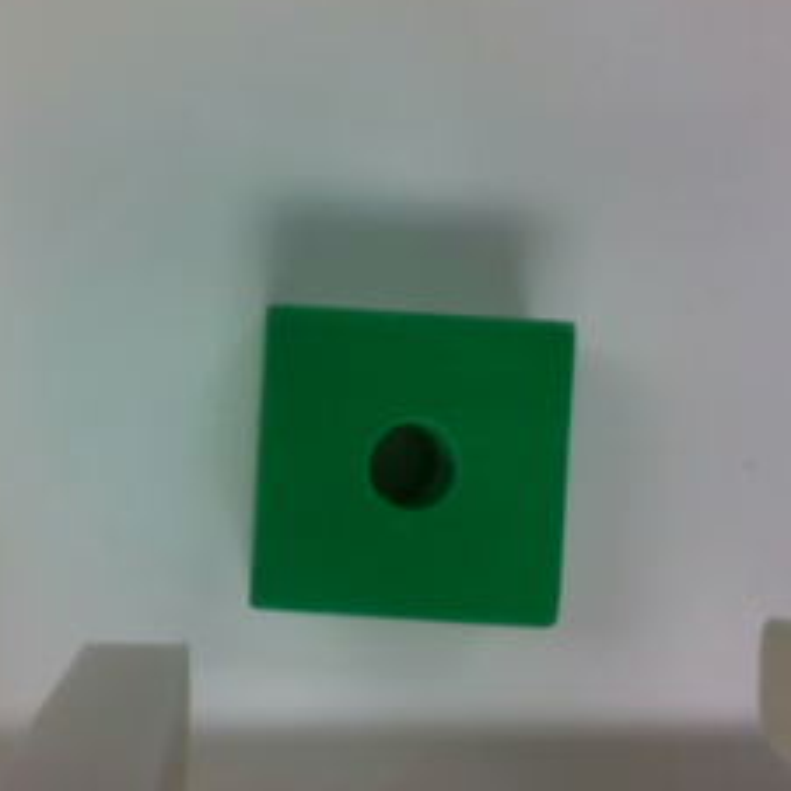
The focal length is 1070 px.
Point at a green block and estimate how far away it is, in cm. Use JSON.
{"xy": [414, 463], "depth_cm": 23.1}
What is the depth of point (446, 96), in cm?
23.7
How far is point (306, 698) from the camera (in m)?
0.238
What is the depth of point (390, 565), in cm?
20.8
